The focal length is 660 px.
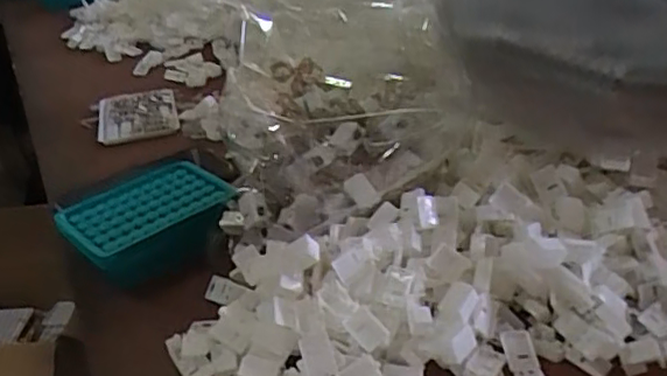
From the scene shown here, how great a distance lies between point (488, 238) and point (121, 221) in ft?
1.019

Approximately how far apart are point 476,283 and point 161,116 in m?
0.514

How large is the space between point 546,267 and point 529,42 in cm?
17.6

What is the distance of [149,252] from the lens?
546 mm

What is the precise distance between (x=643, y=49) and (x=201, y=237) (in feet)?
1.198

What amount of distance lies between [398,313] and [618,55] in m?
0.247

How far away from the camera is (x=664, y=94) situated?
1.546ft

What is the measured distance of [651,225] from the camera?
49.6 cm

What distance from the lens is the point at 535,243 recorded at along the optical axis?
0.447 m

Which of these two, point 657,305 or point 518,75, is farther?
point 518,75

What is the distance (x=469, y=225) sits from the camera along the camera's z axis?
0.509 meters

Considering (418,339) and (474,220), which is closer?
(418,339)

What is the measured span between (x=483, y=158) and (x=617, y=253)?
137mm

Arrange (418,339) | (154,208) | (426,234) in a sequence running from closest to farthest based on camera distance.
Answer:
(418,339) < (426,234) < (154,208)

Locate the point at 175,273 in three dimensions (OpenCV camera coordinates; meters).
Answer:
(-0.129, 0.070, 0.540)

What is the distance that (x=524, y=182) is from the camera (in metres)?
0.535

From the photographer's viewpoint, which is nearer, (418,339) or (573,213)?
(418,339)

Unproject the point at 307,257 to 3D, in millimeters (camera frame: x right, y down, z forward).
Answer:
(-18, 47, 450)

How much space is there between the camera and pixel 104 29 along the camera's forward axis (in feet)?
3.917

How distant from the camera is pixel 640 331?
0.466 metres

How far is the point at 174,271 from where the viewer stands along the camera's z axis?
21.33 inches

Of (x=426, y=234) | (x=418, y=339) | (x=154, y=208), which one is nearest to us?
(x=418, y=339)

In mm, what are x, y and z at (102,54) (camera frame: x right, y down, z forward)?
(-386, -223, 1105)
